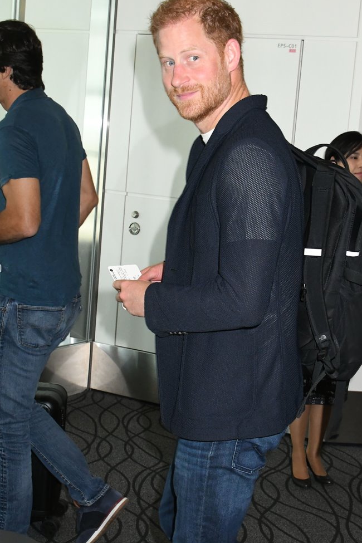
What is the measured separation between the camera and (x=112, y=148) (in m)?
4.33

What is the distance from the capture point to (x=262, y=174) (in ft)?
4.38

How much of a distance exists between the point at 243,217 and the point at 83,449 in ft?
8.19

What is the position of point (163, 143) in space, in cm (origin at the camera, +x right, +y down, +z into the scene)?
(-11, -82, 420)

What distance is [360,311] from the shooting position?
1630 millimetres

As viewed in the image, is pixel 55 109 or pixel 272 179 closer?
pixel 272 179

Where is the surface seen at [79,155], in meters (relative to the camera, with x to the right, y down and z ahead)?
(-0.37, -0.43, 2.42)

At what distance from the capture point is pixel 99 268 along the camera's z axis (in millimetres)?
4425

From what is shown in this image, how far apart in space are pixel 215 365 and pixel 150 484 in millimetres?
1914

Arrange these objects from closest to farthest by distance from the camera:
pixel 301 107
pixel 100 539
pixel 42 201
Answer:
pixel 42 201
pixel 100 539
pixel 301 107

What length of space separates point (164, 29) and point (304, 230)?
567mm

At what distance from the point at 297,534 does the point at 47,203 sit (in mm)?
1771

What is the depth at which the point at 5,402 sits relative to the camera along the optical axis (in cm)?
226

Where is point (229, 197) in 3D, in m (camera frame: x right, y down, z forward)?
(0.10, -0.15, 1.35)

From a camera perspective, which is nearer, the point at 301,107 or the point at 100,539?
the point at 100,539

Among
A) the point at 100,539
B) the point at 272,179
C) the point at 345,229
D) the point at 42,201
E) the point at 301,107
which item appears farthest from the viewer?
the point at 301,107

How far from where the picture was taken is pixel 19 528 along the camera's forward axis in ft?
7.78

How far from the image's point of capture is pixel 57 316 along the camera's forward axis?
7.57 ft

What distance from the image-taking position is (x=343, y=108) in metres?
3.82

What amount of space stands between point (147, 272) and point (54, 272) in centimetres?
54

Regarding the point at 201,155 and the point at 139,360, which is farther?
the point at 139,360

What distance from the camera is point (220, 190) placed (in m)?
1.37

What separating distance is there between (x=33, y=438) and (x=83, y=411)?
1.67 metres
